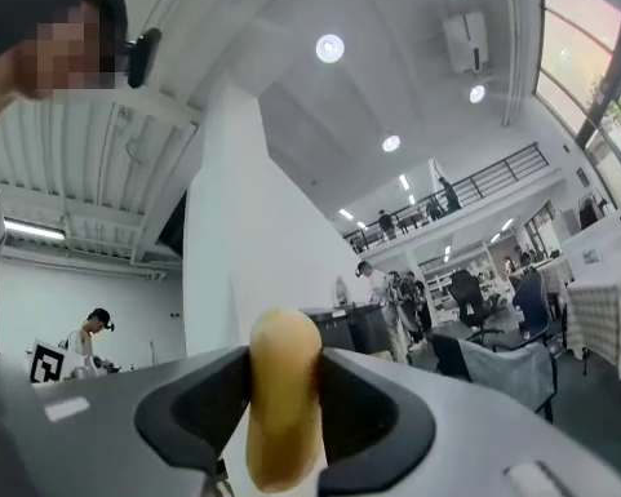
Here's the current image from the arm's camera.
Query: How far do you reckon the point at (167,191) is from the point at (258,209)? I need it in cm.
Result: Roughly 155.2 centimeters.
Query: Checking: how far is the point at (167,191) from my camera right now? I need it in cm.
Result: Roughly 155.8 centimeters.
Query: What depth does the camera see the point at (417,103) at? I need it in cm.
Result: Roughly 431.8 centimeters.
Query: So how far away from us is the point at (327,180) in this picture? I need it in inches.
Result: Roughly 256.9 inches.
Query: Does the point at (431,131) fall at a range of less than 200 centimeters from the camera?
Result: Nope.
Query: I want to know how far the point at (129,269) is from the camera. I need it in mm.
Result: Roughly 2576 millimeters.
